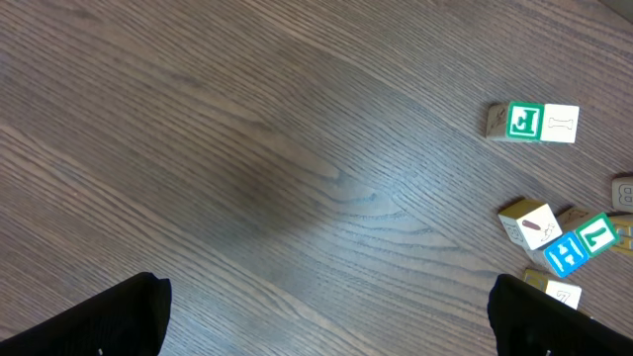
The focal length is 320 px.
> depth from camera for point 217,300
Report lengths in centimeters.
30cm
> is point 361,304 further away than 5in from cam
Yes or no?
yes
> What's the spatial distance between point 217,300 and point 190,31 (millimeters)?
247mm
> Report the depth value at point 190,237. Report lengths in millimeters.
295mm
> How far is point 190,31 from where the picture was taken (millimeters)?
285mm
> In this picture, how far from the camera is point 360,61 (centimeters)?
29cm
